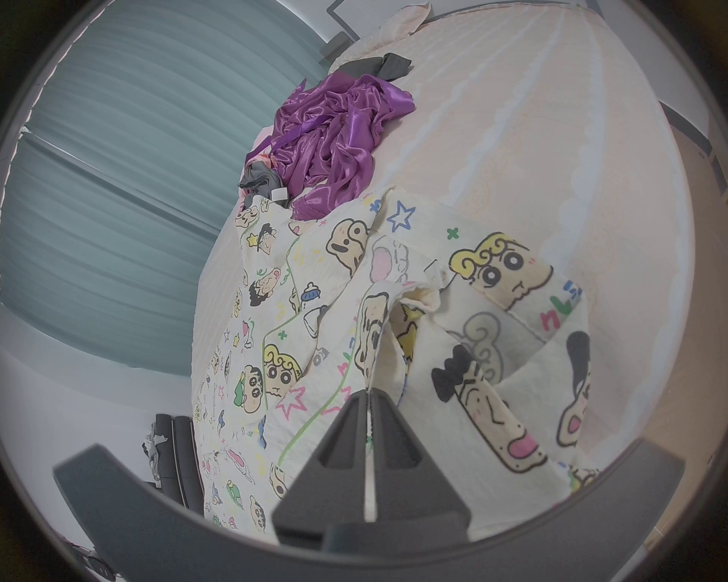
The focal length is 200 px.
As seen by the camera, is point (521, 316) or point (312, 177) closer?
point (521, 316)

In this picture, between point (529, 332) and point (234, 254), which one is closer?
point (529, 332)

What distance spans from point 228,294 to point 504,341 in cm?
48.6

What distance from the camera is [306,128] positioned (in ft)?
0.822

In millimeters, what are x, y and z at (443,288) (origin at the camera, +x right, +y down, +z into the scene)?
(43, -1, 101)

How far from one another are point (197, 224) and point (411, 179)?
5.356 ft

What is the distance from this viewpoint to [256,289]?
0.808 feet

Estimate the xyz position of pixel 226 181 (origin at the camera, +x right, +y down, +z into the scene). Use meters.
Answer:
(-0.979, -0.783, 1.111)

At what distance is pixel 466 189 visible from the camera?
4.52 inches

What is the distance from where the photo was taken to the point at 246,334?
0.707ft

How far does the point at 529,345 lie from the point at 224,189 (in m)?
1.686

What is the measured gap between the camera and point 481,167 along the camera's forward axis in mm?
111

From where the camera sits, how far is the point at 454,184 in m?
0.122

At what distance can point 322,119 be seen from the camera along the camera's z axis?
242 mm

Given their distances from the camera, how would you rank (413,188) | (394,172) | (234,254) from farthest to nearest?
1. (234,254)
2. (394,172)
3. (413,188)

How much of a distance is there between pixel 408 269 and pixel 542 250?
7.7 cm

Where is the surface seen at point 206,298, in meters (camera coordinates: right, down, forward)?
(-0.586, 0.028, 0.616)

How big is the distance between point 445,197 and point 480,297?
78 mm

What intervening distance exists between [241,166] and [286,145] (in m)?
1.295

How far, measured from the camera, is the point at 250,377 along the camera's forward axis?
0.617 ft

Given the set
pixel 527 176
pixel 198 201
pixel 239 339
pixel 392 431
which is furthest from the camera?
pixel 198 201

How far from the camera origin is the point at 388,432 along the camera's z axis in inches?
2.36
